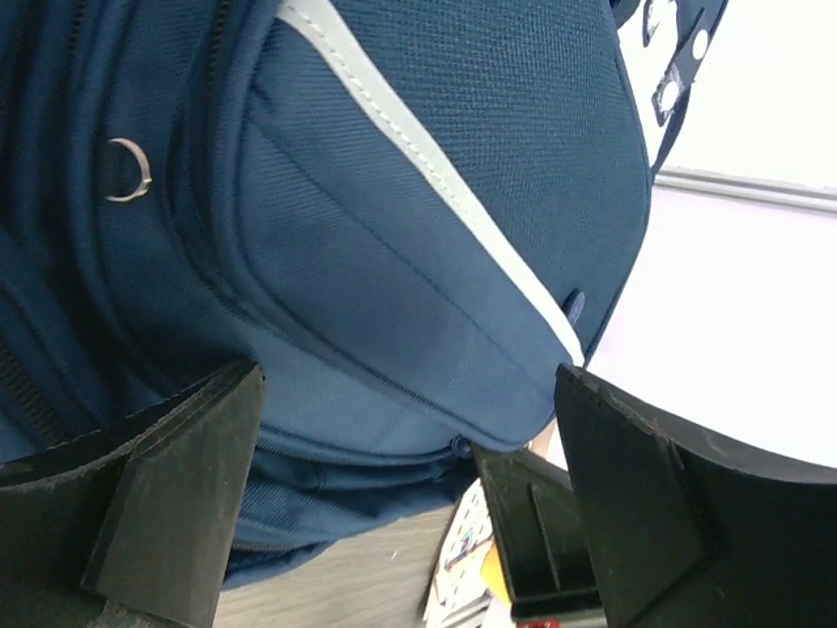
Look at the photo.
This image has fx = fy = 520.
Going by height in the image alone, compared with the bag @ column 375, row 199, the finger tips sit lower.
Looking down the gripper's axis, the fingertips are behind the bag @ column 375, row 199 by 0.022m.
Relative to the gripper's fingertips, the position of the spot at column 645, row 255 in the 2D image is higher.
